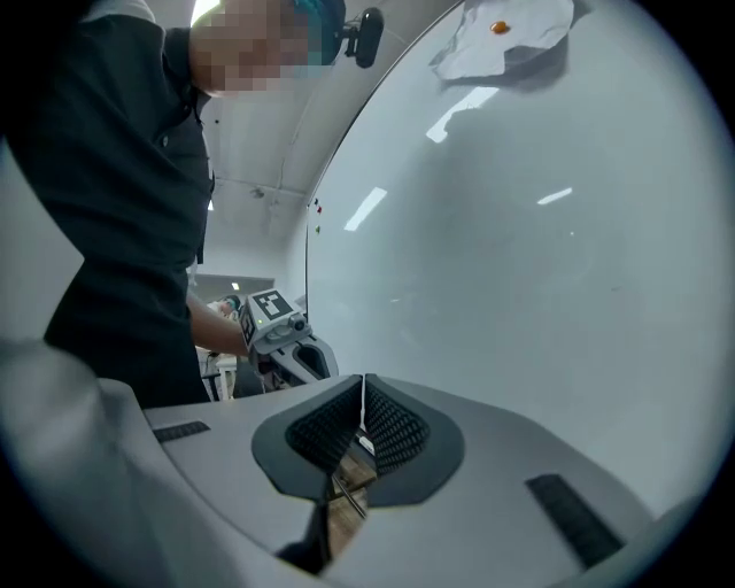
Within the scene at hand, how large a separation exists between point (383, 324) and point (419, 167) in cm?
26.6

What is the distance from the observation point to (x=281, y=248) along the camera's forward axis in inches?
136.19

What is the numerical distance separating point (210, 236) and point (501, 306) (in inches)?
156.10

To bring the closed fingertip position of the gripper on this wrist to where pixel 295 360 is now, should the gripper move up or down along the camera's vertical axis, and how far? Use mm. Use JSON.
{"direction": "down", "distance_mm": 44}

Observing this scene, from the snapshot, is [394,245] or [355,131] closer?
[394,245]

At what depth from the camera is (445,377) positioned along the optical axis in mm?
193

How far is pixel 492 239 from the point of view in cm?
15.1

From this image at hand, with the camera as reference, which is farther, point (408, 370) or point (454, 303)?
point (408, 370)

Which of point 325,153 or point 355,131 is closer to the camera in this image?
point 355,131

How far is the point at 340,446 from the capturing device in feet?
0.255

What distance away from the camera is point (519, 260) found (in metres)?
0.129

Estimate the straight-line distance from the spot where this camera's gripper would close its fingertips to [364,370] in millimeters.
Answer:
269

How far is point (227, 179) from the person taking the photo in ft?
5.422

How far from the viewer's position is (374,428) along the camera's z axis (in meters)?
0.088

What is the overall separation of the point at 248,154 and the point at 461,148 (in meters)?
2.387

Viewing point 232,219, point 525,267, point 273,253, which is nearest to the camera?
point 525,267

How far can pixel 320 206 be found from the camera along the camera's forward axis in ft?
2.147

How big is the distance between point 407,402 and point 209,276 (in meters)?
4.009

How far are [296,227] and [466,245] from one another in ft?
9.738

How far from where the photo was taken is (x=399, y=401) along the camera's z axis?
2.76 inches

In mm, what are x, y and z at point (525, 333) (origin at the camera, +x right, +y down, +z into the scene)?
(142, 38, 123)

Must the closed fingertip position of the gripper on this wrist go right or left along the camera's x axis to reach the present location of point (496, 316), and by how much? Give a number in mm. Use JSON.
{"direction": "right", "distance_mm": 133}

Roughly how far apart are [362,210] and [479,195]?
26.3 centimetres

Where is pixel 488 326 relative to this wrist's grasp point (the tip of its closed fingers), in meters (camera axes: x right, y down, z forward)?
(0.129, -0.017, 0.047)

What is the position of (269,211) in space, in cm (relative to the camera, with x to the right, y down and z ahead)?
(-163.6, -131.9, 249.0)

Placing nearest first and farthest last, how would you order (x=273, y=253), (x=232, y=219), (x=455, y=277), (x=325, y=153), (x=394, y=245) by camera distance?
(x=455, y=277), (x=394, y=245), (x=325, y=153), (x=232, y=219), (x=273, y=253)

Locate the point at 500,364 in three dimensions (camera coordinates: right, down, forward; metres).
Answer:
(0.130, 0.072, 0.140)
